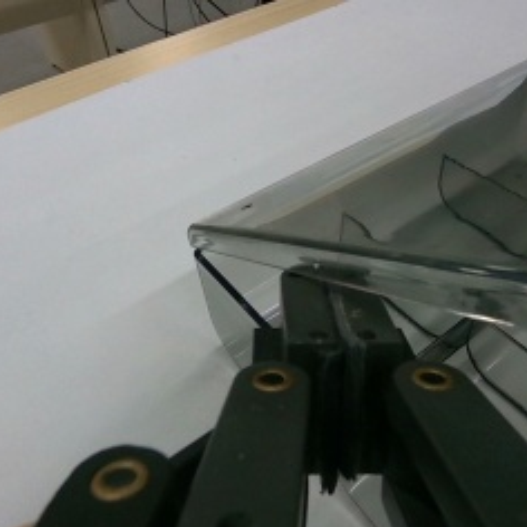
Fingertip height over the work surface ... 5.9 centimetres
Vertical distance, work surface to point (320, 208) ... 3.5 centimetres
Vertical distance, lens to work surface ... 14.7 centimetres
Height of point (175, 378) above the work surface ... 0.0 centimetres
